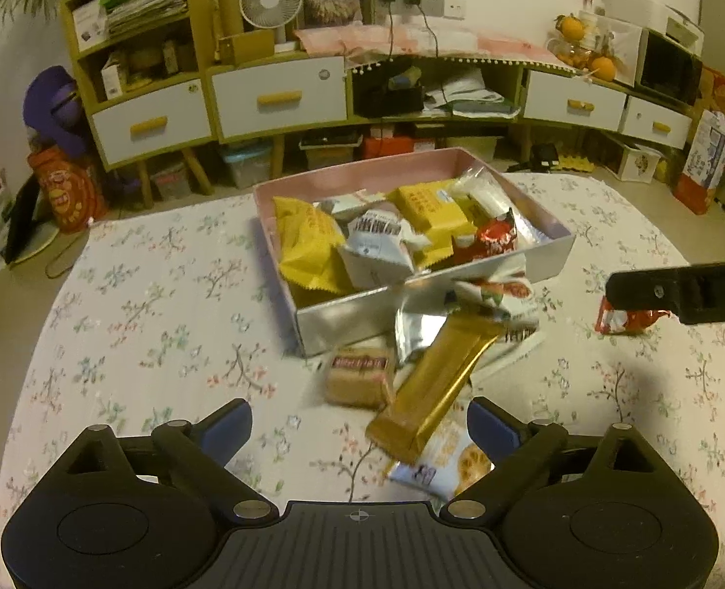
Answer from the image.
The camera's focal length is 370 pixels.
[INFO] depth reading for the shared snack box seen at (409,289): 25.1 cm
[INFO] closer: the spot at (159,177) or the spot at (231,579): the spot at (231,579)
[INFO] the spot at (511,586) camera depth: 3.8 cm
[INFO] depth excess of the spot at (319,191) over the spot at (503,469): 32.4 cm
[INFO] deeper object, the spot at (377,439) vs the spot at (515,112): the spot at (515,112)
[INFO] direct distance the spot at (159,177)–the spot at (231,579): 125.4 cm
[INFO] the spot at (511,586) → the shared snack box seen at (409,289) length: 21.8 cm
